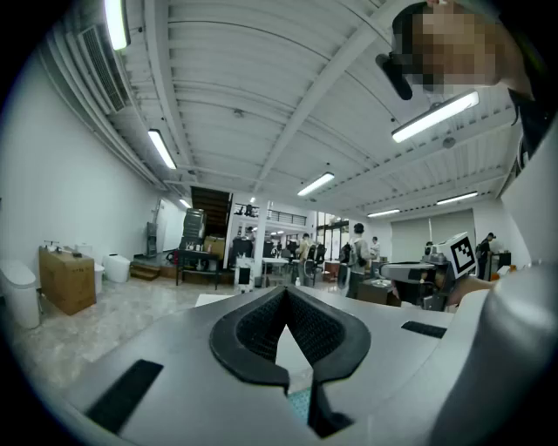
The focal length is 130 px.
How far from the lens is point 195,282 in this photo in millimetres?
2872

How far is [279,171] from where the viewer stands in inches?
114.48

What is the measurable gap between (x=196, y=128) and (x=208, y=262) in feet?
10.844

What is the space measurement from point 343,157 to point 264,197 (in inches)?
101.35

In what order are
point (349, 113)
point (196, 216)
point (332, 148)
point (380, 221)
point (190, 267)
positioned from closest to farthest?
1. point (349, 113)
2. point (332, 148)
3. point (190, 267)
4. point (196, 216)
5. point (380, 221)

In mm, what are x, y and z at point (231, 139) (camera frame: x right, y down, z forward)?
(-872, -1441, 1996)

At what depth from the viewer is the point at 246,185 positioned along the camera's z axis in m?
3.760

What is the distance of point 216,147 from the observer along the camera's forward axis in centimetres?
218.3

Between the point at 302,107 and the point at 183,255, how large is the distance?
358.6 centimetres

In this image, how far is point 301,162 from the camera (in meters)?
2.518

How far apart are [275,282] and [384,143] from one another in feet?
13.614

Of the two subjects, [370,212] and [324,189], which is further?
[370,212]

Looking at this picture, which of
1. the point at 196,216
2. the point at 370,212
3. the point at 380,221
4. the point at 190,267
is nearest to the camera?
the point at 190,267

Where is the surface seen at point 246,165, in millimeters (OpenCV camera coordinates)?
(-786, -1280, 2752)

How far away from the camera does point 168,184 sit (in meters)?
3.201

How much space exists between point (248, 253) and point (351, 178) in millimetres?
3502

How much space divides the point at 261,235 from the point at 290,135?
282.3 centimetres

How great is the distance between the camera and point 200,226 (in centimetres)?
343.3

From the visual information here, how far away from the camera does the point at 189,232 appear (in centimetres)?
327.4

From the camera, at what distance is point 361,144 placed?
5.754ft

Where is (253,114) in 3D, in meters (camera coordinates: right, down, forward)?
(-0.390, -1.494, 1.501)

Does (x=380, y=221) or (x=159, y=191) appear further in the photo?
(x=380, y=221)

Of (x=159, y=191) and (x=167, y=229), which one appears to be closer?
(x=159, y=191)
